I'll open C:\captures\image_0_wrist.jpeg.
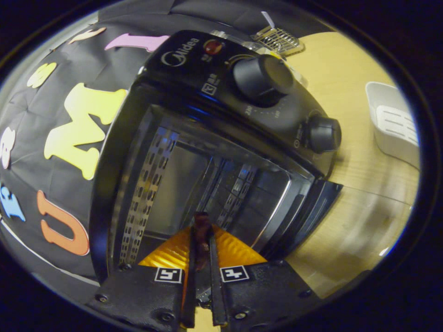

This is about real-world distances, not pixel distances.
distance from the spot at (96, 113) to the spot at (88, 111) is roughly five centimetres
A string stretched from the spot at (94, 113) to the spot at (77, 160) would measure nineteen centimetres.
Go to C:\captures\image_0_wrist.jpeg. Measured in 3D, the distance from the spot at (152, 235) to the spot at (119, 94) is fifty-two centimetres.
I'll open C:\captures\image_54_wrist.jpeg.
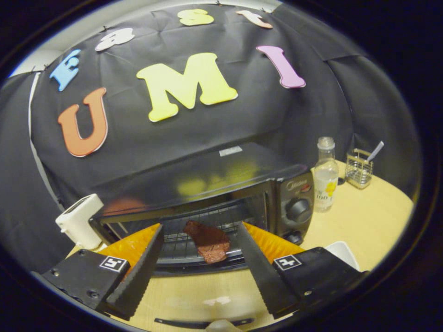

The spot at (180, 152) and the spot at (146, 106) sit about twenty-five centimetres from each other.
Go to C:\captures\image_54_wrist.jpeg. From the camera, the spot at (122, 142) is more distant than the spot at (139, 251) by thirty-nine centimetres.
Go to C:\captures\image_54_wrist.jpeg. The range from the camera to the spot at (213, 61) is forty-six centimetres.
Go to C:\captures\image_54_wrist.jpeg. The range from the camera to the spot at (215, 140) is fifty-three centimetres.
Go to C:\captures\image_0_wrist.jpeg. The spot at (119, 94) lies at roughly thirty-four centimetres from the camera.
